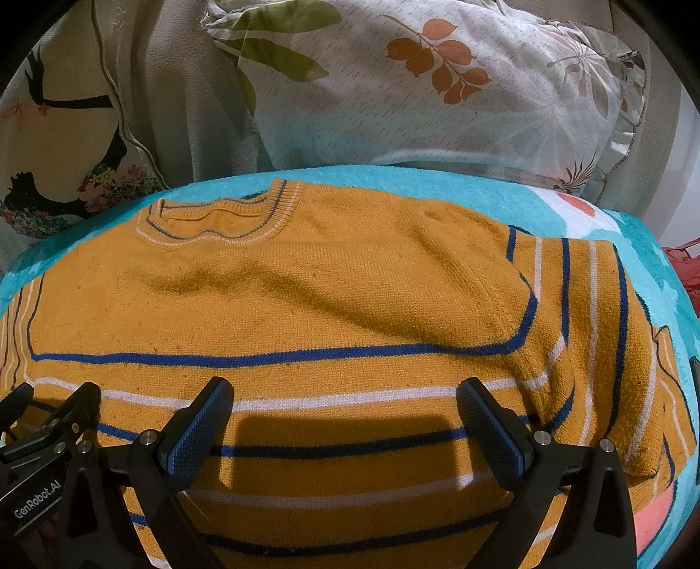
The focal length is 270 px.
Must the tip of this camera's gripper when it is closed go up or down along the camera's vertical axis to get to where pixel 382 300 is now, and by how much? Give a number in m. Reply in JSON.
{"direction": "up", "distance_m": 0.037}

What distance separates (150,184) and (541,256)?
0.39 metres

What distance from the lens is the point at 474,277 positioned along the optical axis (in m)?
0.12

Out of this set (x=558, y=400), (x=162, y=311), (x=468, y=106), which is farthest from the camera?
(x=468, y=106)

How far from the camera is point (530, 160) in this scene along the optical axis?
0.663 feet

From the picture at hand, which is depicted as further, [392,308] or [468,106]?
[468,106]

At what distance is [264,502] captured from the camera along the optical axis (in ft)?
0.25

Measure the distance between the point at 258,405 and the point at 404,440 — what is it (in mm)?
61

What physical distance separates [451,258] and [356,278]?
52 millimetres

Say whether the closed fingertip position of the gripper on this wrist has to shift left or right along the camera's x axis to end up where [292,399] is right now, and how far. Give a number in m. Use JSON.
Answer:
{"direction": "left", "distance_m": 0.023}

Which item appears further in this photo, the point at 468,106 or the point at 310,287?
the point at 468,106

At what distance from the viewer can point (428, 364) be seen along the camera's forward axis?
4.44 inches

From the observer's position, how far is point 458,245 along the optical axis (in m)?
0.14

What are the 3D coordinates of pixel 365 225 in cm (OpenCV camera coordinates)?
(1.3, -4.8, 16.4)

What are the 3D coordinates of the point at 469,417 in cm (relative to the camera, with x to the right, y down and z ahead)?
(4.9, 4.6, 9.0)

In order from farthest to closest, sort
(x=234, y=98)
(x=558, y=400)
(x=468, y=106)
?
(x=234, y=98) > (x=468, y=106) > (x=558, y=400)

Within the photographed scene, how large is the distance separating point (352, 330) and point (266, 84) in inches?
8.21

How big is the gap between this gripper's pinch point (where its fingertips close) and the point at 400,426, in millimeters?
40

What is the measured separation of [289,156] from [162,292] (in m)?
0.18

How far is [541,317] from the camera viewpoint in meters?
0.10

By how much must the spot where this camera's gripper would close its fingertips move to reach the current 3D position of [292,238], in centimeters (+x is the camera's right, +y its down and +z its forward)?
(-3.4, -7.5, 3.1)

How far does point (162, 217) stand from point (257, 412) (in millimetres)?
173

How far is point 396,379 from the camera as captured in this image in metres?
0.11

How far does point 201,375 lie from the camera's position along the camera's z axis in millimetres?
106

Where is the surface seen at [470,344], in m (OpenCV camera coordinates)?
(0.055, 0.019, 0.109)

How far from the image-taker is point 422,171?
0.22 meters
